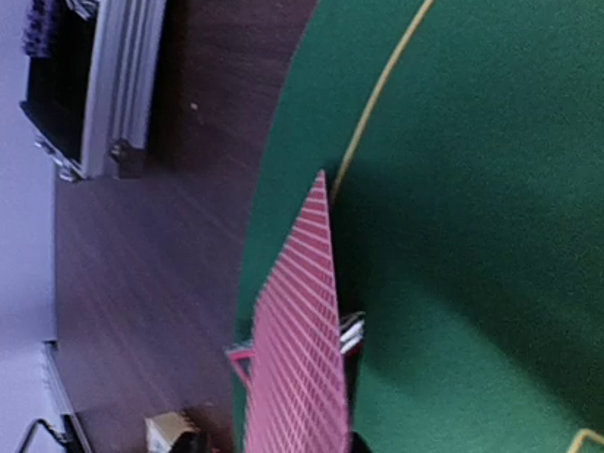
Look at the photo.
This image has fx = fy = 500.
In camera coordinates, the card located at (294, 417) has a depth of 0.11 meters.
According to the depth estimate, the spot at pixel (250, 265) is 0.18 meters from the camera.
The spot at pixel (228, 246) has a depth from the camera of 0.20 meters.
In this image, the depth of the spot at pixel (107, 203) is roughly 0.32 meters.
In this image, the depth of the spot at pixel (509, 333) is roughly 0.10 meters.
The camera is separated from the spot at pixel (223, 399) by 0.22 meters.
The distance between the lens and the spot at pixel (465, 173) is 0.11 meters.
